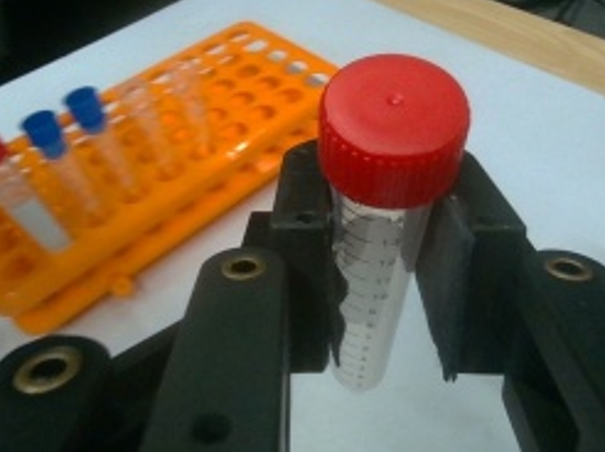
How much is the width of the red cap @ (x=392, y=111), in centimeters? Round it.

2 centimeters

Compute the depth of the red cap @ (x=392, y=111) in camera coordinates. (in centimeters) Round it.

8 centimeters

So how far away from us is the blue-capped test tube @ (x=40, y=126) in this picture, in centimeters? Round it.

24 centimeters

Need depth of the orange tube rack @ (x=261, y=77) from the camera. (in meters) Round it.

0.36 meters

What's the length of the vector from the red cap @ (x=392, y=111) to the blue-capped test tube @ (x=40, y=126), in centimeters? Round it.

21 centimeters

